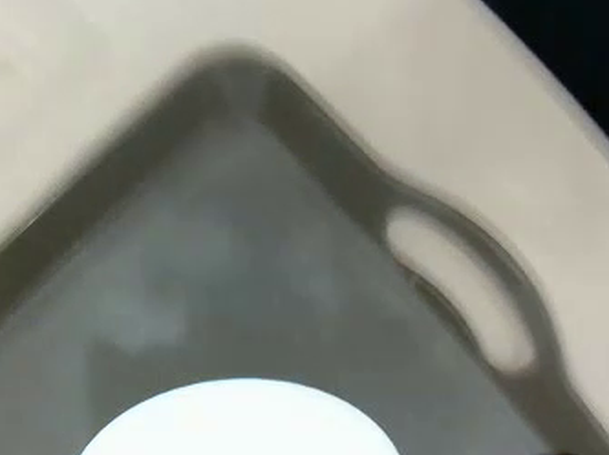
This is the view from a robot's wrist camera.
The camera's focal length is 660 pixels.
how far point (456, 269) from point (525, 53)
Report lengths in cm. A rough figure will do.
12 cm
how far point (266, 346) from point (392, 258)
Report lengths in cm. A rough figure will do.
7 cm
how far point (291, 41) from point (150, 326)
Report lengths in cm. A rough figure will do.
14 cm
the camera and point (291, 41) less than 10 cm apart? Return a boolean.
false
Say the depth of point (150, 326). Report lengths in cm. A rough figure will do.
27 cm
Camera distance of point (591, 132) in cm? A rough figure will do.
30 cm
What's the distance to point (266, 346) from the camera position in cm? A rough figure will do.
27 cm
